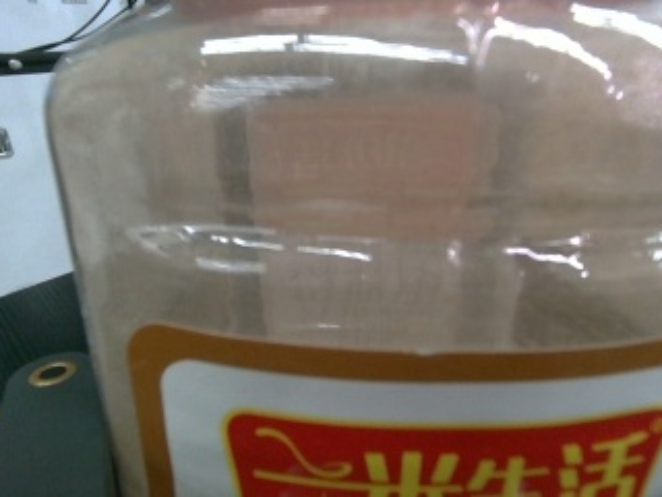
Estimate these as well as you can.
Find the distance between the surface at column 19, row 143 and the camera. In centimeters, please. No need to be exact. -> I'd say 154 cm.
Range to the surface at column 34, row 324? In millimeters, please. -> Looks like 323 mm.
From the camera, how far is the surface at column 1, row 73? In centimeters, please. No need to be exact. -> I'd say 89 cm.
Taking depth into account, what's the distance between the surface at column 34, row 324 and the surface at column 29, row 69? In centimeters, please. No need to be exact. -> 82 cm
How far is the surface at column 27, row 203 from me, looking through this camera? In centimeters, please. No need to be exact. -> Roughly 161 cm from the viewpoint.
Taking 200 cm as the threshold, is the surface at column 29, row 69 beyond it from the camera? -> no
